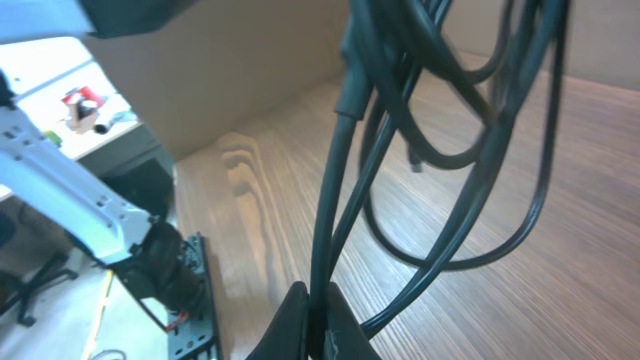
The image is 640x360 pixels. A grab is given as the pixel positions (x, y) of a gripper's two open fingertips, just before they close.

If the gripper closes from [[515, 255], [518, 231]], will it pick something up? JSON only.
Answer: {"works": false, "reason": "too_narrow"}

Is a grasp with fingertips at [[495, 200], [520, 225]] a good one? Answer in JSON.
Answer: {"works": false, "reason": "finger_hits_object"}

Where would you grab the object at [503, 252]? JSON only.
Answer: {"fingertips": [[507, 231], [533, 244]]}

